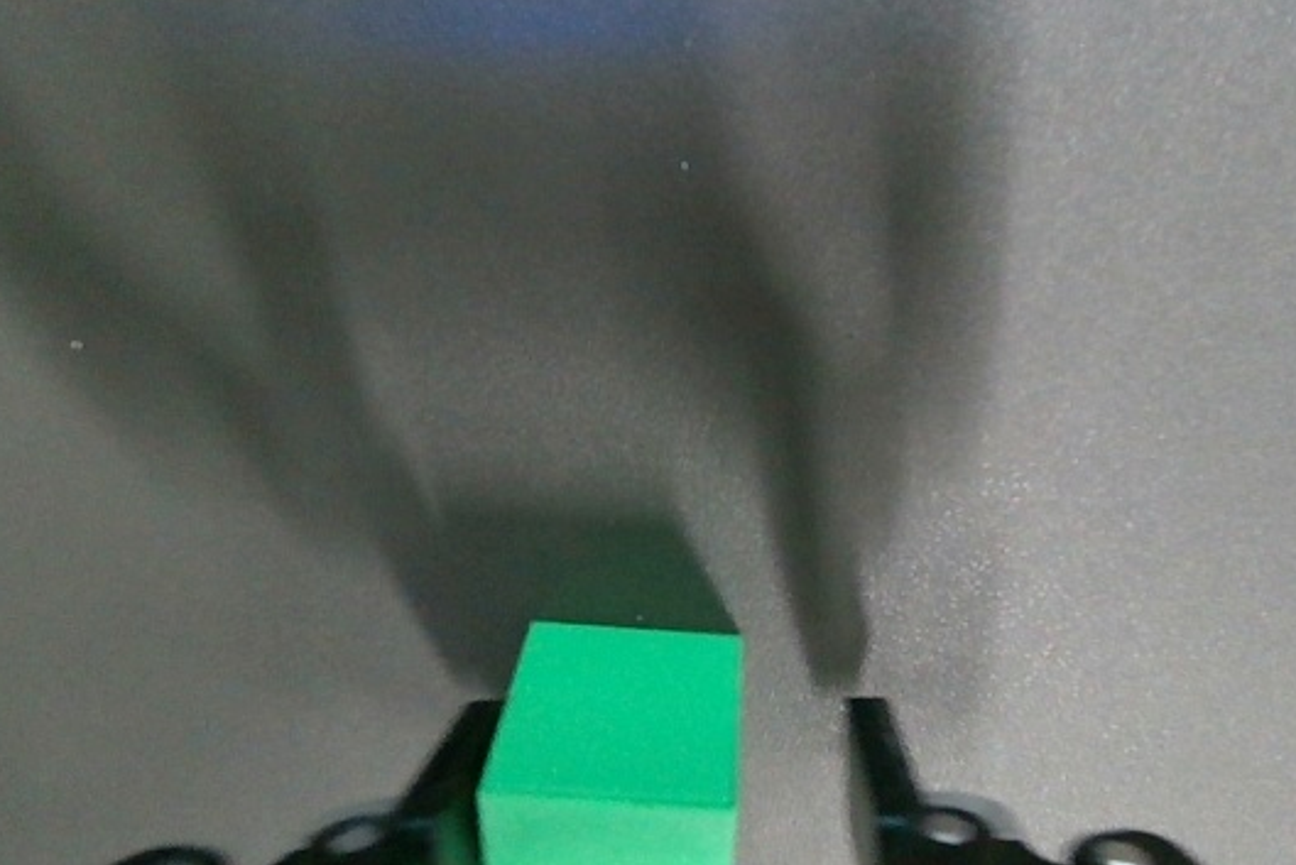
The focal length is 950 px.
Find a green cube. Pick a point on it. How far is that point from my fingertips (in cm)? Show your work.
Where the fingertips would meet: at (680, 788), depth ≈ 16.4 cm
Green cube: at (613, 787), depth ≈ 12.3 cm
Ahead = object depth − fingertip depth = 12.3 − 16.4 = -4.1 cm
Right of the fingertips ≈ -0.6 cm
Down from the fingertips ≈ -1.6 cm
Distance = √(ahead² + right² + down²) = √((-4.1)² + (-0.6)² + (-1.6)²) = 4.4 cm
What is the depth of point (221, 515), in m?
0.142
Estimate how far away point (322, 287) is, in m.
0.124
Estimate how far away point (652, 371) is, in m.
0.129
